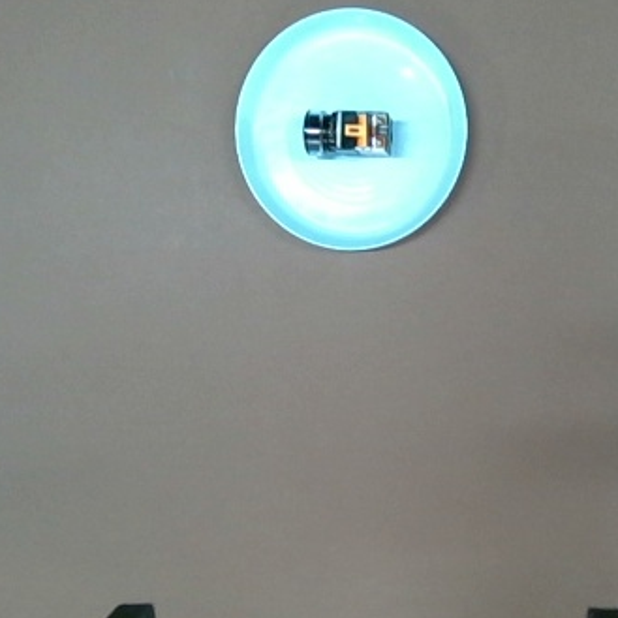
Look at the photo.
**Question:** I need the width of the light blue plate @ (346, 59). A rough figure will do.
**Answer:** 19 centimeters.

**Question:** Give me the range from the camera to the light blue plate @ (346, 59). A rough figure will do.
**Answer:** 58 centimeters.

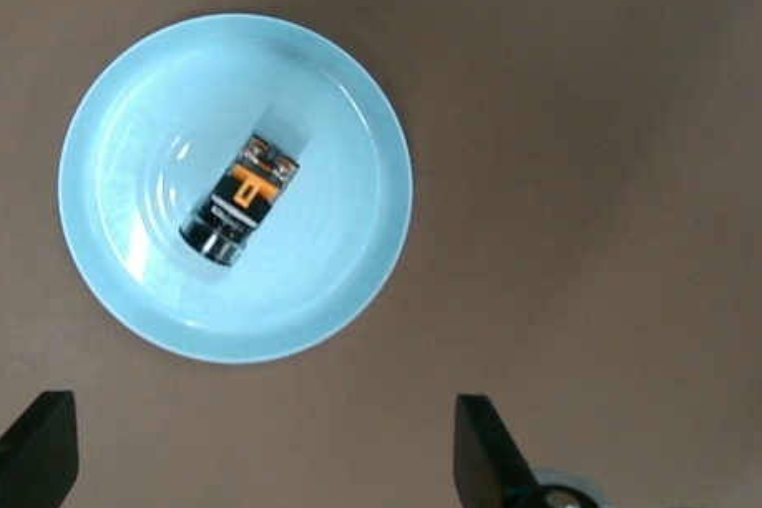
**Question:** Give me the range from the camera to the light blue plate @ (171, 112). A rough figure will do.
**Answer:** 34 centimeters.

